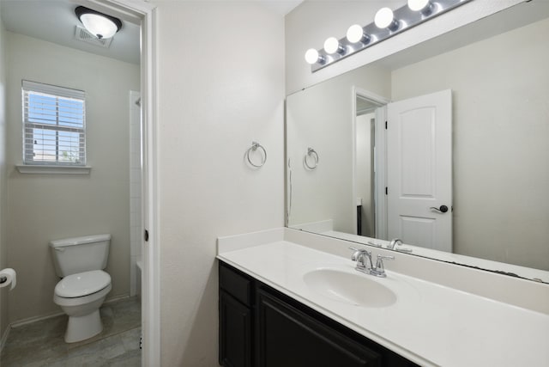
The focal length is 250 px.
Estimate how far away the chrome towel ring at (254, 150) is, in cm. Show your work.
Edges: (263, 146), (249, 165)
Real span ≈ 15.6 cm
Span in pixels = √((263 − 249)² + (165 − 146)²) = 24 px
Distance = focal length × real span ÷ span in pixels = 250 × 15.6 ÷ 24 = 162.5 cm
